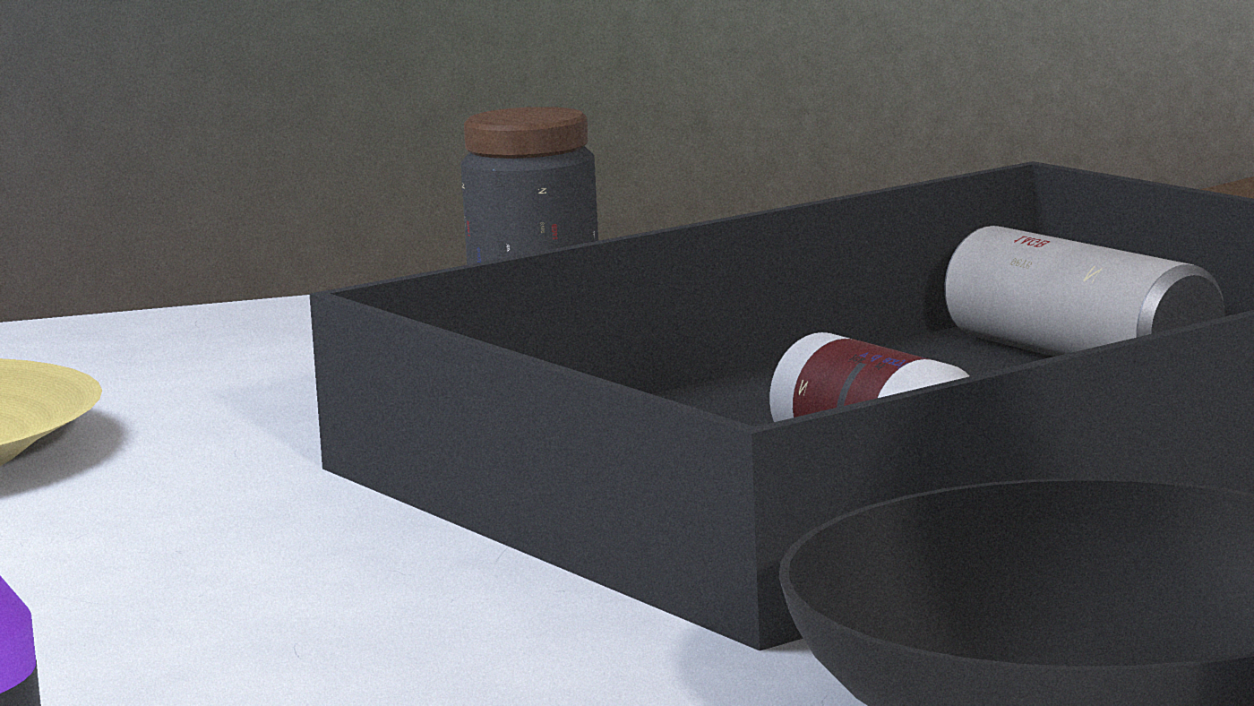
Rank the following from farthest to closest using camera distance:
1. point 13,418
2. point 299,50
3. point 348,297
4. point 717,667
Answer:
point 299,50, point 13,418, point 348,297, point 717,667

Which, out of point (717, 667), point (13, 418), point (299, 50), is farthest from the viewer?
point (299, 50)

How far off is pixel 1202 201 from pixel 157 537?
500mm

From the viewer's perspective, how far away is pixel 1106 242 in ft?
4.43

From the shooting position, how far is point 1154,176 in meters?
5.39

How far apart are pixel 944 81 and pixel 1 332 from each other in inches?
143.55

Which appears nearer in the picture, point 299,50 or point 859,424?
point 859,424

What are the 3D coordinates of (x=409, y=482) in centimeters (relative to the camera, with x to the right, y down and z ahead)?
(-8.6, 5.1, 113.2)

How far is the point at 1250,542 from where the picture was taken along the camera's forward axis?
922 mm

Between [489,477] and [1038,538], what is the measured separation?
23.0 centimetres

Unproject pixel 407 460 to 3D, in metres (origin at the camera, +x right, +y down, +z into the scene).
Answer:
(-0.087, 0.043, 1.131)

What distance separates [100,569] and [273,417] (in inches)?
8.55

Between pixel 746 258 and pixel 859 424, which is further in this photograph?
pixel 746 258

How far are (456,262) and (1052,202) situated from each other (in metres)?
3.00

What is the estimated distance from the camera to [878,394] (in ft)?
3.63

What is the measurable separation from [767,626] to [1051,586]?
9.5 centimetres

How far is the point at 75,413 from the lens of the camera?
122.2 cm

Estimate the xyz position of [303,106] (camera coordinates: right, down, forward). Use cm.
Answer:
(-46.5, -35.5, 411.4)

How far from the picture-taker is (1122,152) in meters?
5.33

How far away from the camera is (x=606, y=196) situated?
4.51 m

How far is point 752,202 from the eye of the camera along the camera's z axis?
4.72 metres

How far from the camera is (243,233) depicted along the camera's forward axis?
408.0cm

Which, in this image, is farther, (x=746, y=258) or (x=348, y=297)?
(x=746, y=258)
